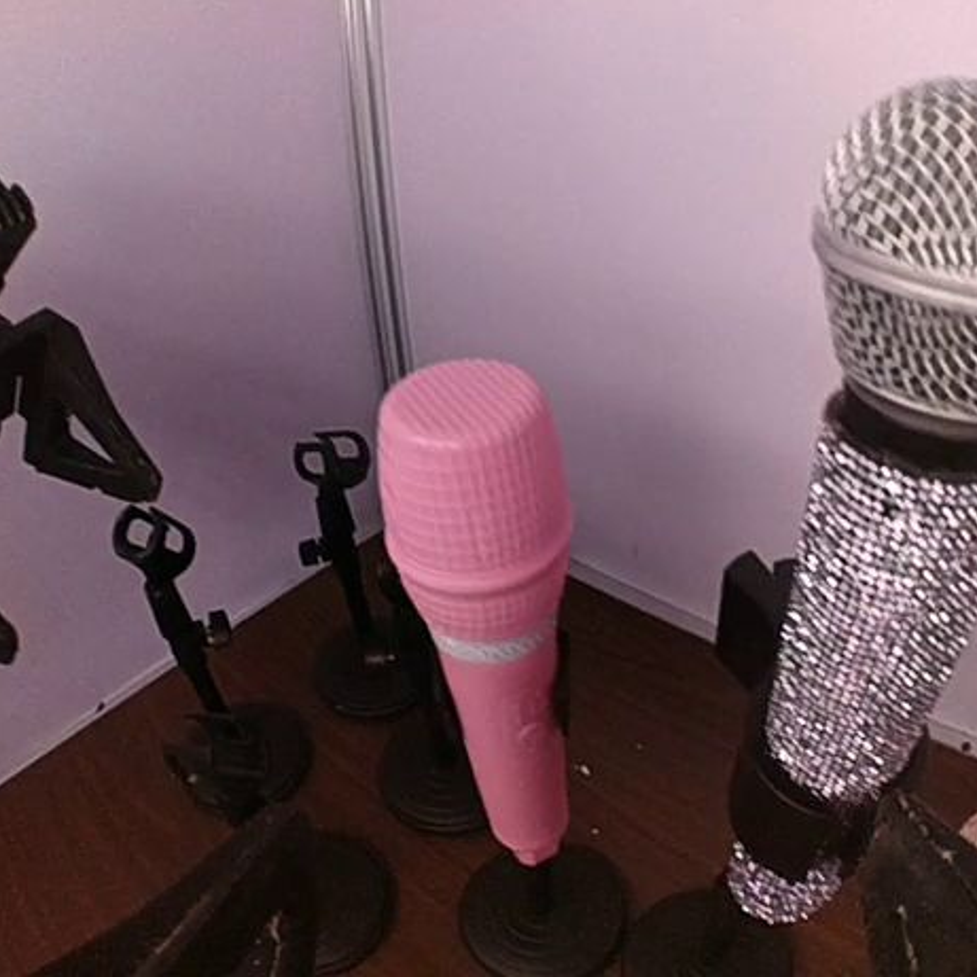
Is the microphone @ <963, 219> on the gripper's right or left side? right
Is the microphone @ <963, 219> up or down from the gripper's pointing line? up
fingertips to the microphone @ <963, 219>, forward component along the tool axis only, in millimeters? 25
